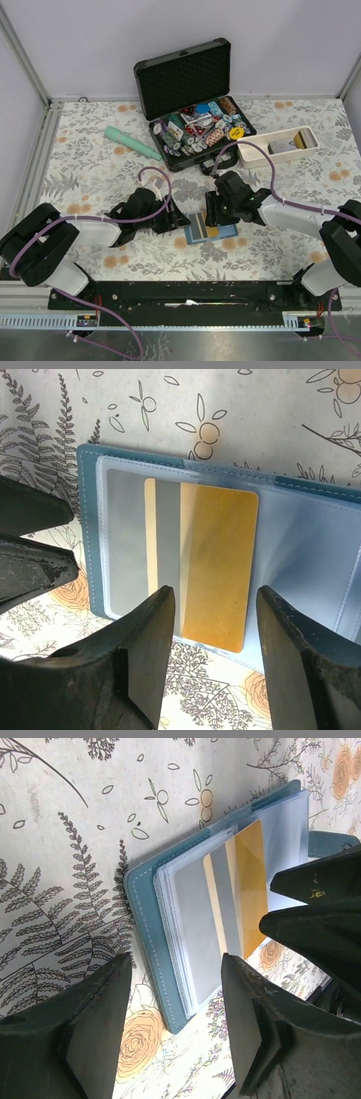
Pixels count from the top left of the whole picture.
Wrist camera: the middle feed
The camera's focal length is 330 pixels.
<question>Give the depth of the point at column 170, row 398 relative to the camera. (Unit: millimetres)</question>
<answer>The camera is 146 millimetres from the point at column 170, row 398.</answer>
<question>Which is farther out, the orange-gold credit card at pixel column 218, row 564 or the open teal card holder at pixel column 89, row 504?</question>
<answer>Farther: the open teal card holder</answer>
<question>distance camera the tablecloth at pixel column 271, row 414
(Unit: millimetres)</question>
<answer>Looks like 130 millimetres.</answer>
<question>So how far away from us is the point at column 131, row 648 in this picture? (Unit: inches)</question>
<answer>Somewhere near 3.2 inches.</answer>
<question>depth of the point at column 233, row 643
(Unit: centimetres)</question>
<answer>About 16.3 centimetres from the camera.</answer>
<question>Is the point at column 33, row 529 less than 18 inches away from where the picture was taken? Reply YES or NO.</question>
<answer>YES</answer>
